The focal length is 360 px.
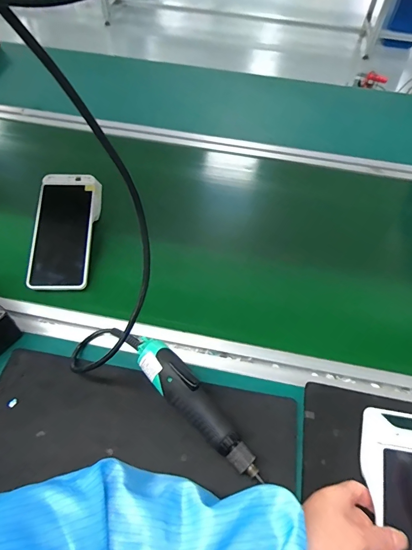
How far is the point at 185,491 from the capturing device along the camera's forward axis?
29.3cm

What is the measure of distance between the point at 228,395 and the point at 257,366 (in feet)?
0.20

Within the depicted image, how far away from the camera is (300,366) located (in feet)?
1.54

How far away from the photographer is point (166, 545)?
26.1cm

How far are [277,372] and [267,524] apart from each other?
199mm

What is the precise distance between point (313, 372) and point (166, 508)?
0.26 meters

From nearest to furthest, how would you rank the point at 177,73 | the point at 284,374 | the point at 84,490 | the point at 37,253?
the point at 84,490 < the point at 284,374 < the point at 37,253 < the point at 177,73

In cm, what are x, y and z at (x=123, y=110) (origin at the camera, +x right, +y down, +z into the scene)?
(-22.8, -45.2, 99.3)

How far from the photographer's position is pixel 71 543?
234mm

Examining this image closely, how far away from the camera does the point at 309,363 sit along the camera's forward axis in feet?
1.55

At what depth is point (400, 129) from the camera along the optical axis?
1.09 metres

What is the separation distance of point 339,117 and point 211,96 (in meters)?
0.43

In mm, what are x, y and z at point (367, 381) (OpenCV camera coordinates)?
(207, 136, 462)

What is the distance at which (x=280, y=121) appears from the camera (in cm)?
122.0

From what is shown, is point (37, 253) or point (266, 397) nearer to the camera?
point (266, 397)

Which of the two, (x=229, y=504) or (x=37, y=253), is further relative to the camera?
(x=37, y=253)

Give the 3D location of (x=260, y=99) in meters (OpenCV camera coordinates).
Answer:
(0.177, -0.566, 1.168)

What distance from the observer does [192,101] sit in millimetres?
1106

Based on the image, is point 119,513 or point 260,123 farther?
point 260,123

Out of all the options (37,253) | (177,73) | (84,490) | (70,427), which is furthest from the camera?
(177,73)

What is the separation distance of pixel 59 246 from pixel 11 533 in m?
0.38

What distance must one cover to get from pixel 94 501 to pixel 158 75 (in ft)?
3.37

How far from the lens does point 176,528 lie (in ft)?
0.89
